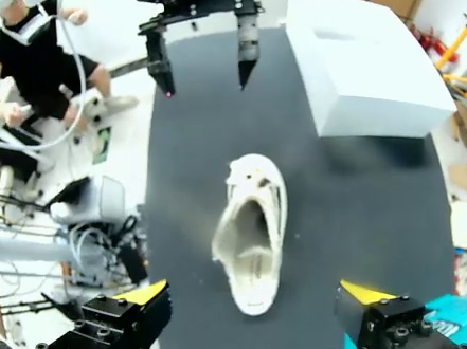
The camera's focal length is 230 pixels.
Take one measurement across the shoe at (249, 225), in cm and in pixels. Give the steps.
Actual span ≈ 25.8 cm
Endpoints: (240, 309), (258, 155)
Span in pixels = √((258 − 240)² + (309 − 155)²) = 155 px
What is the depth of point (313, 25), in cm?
46.0
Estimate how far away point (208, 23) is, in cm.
80.3
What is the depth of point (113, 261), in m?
0.992
